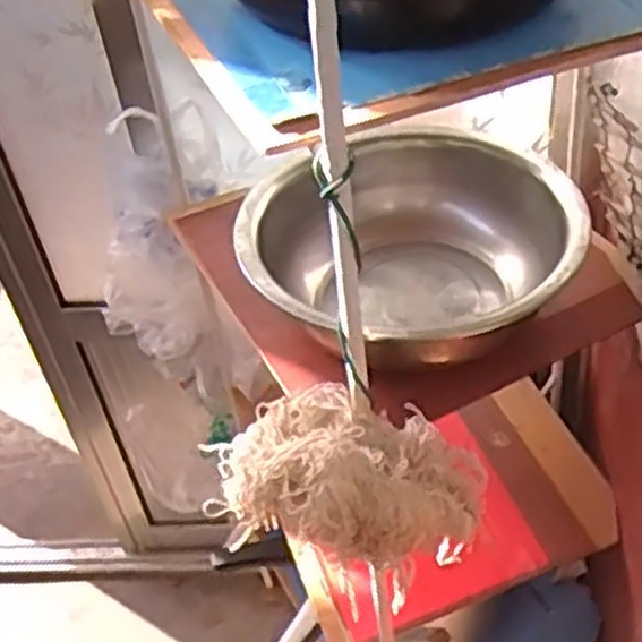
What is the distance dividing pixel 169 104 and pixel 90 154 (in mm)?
116

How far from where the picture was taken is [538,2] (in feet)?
1.96

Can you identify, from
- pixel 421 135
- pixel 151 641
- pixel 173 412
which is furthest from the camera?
pixel 151 641

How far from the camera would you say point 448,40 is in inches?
23.34

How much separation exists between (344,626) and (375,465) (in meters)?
0.34

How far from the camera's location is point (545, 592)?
47.20 inches

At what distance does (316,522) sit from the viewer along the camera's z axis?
62.0 cm

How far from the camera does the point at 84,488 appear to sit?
1.72 metres

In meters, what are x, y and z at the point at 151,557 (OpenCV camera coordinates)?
(-0.290, 0.404, 1.595)

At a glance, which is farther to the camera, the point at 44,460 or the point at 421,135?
the point at 44,460

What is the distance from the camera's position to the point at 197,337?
3.635ft

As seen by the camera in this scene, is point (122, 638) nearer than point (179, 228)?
No

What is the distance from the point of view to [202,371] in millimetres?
1151

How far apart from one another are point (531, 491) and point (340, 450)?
1.489ft

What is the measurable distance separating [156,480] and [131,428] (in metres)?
0.11

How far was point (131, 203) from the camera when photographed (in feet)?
3.26

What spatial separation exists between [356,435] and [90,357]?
0.75 metres

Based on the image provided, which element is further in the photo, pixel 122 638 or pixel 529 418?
pixel 122 638

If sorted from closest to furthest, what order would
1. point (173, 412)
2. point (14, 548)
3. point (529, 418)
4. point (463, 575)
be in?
point (463, 575), point (529, 418), point (173, 412), point (14, 548)

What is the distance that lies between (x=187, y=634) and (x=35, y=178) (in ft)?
2.81

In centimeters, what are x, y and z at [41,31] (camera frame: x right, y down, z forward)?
(-30.0, -31.1, 95.1)

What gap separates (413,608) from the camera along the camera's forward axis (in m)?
0.91

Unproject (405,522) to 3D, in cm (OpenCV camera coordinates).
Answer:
(6.1, 14.2, 64.1)
